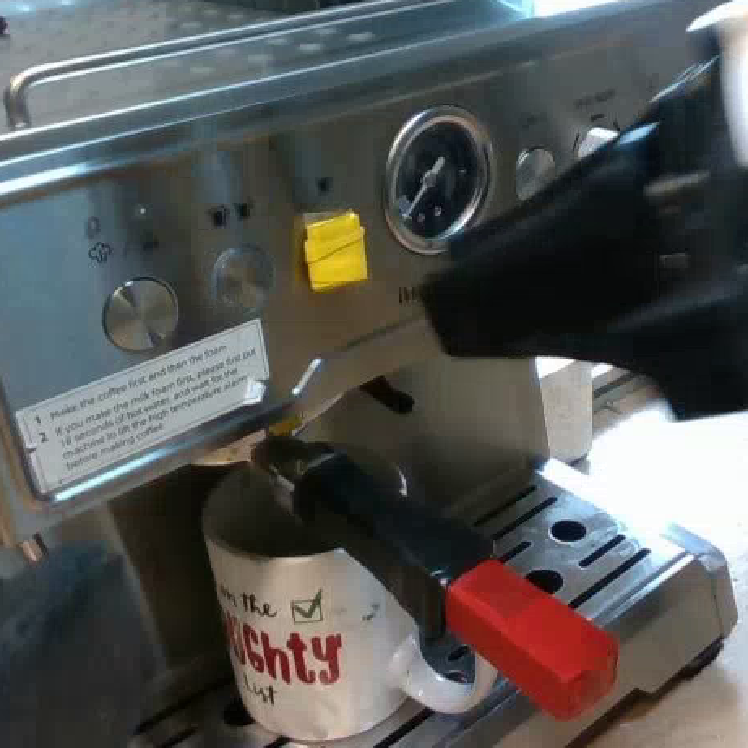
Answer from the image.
point-to-point distance the espresso machine located at column 150, row 180–the round knob located at column 141, row 313 (centimeters): 3
line length the white mug located at column 288, row 651 to the metal rail located at column 182, row 47 (centimeters): 22
the white instruction label observed depth (centimeters): 26
the round knob grasp width (centimeters): 2
